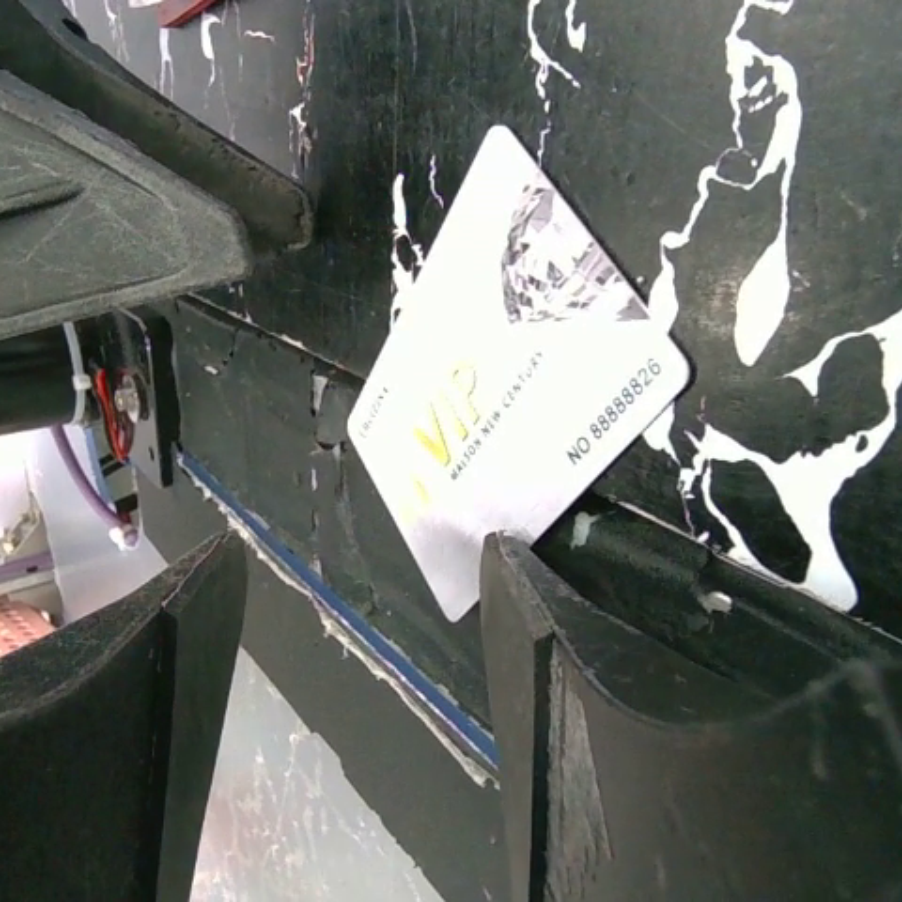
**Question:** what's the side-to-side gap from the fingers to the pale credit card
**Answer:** Right by 1.2 in.

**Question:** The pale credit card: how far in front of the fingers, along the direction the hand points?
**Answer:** 0.7 in.

